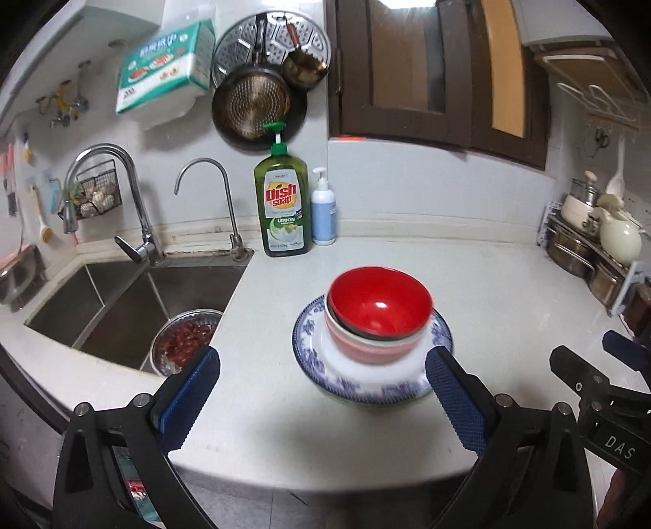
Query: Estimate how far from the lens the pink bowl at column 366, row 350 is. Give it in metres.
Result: 0.25 m
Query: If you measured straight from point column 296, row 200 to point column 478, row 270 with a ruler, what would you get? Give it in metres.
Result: 0.43 m
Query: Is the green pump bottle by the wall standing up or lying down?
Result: Standing upright
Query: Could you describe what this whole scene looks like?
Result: This is a kitchen with a white countertop, a metal sink and pans hanging on a white wall. A stack of bowls sits on a patterned plate in the middle of the counter, with pump bottles behind it. Black gripper parts with blue pads reach in from the lower edges.
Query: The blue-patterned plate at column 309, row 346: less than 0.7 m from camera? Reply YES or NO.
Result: YES
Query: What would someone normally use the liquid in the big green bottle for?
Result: Washing dishes
